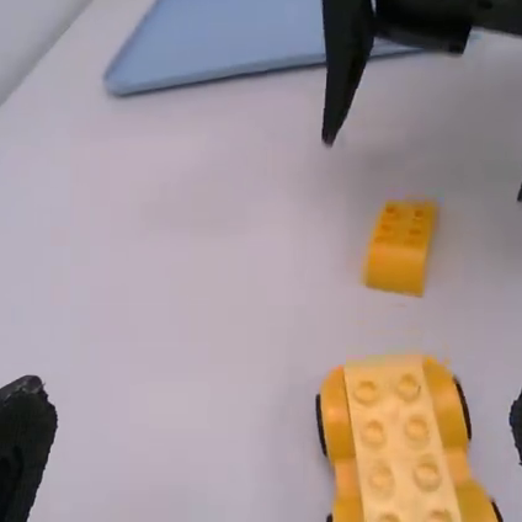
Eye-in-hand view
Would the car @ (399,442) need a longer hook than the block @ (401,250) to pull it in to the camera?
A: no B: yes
A
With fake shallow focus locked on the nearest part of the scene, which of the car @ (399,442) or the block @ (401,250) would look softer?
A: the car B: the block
B
